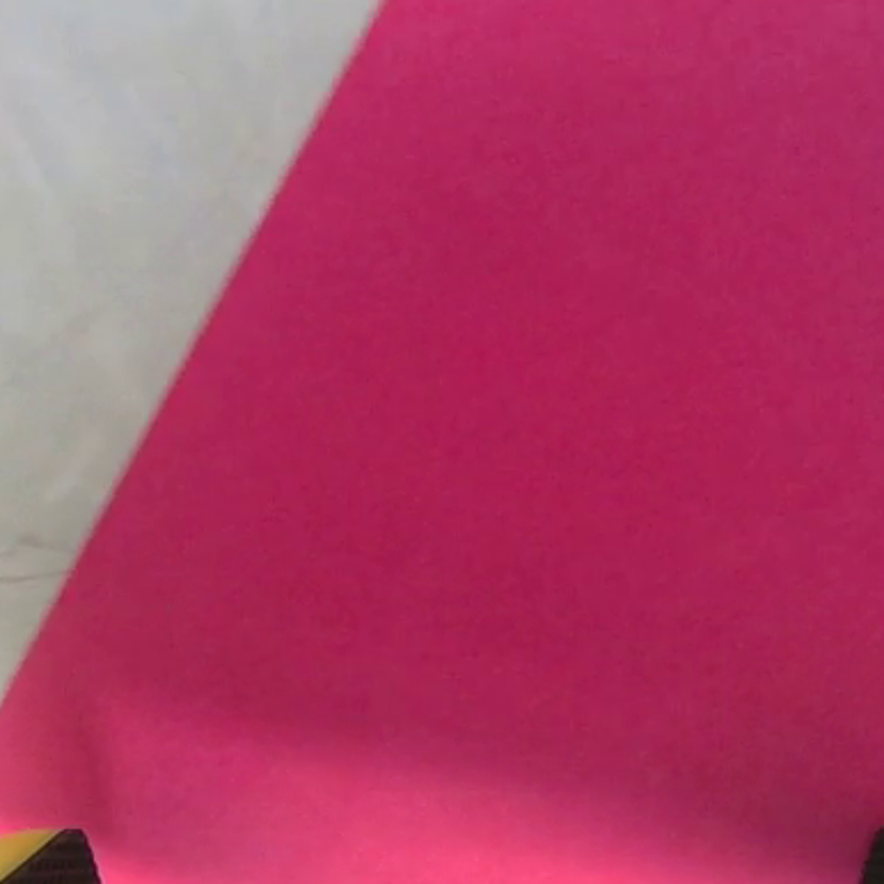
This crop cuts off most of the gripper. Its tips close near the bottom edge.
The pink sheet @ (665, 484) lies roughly 4.4 centimetres from the fingertips.
